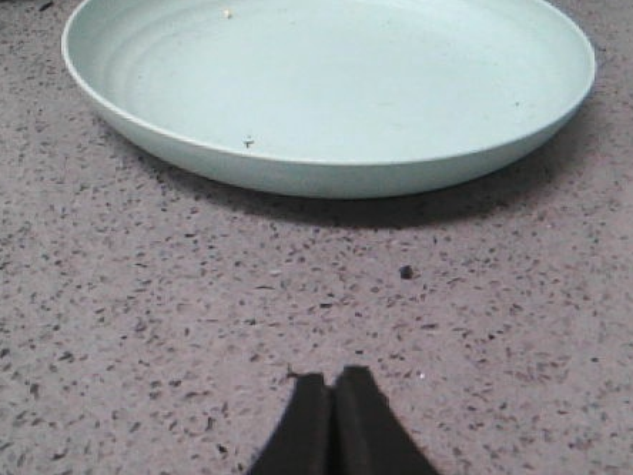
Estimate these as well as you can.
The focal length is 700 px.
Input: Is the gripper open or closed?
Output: The gripper looks closed, with its fingertips together.
Input: How far is pixel (486,173) away from pixel (230,33)? Measure in metres. Tell me briefly.
Output: Close to 0.155 m.
Input: Tell me if pixel (230,33) is farther away than pixel (575,124). (Y/N)
Output: Y
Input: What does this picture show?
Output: A shallow, pale round dish sits on a speckled stone-like surface, with dark gripper fingertips at the bottom edge.
Input: Estimate how far from the lens pixel (521,17) is. Measure in metres. Tell me briefly.
Output: Maybe 0.310 m.
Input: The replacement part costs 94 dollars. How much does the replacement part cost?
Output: The replacement part costs 94 dollars.
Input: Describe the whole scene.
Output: A speckled pinkish-grey surface fills most of the view, and a pale blue-green dish rests on it at the top, partly cut off by the edge of the photo. The dish holds nothing but a few tiny specks. Dark gripper tips poke in from the bottom.
